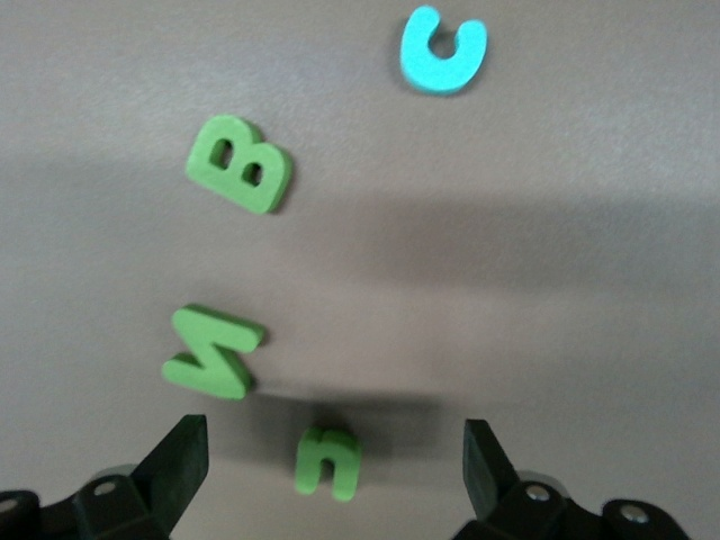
**Question:** how much to nudge the hand left or right for the small green letter at x=347, y=464
Measure in mm.
**Answer:** right 4 mm

